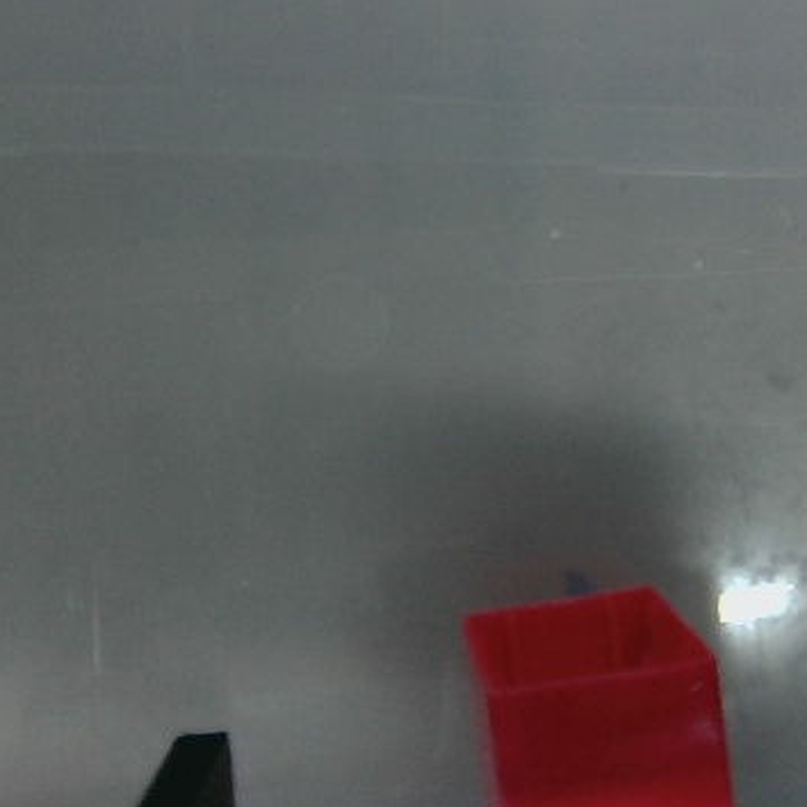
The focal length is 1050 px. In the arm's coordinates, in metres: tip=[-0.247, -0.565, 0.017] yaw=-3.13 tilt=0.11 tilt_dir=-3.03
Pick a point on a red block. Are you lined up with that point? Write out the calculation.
Red block: at (605, 762)
Spot straight below the gripper: (557, 745)
Error right in the image ~ 0.002 m
Error up in the image ~ 0.009 m
Image right, in the arm's axes = (cos(yaw), sin(yaw)) = (cos(-3.13), sin(-3.13)) = (-1.000, -0.012)
Image up, in the arm's axes = (-sin(yaw), cos(yaw)) = (0.012, -1.000)
Move = error right * image right + error up * image up = 0.002 * (-1.000, -0.012) + 0.009 * (0.012, -1.000) = (-0.002, -0.009) m
New position = tip + move = (-0.247, -0.565) + (-0.002, -0.009) = (-0.249, -0.574) m
Distance to move = sqrt((-0.002)**2 + (-0.009)**2) = 0.009 m
Lined up (within 0.02 m)? 0.009 < 0.02, so yes
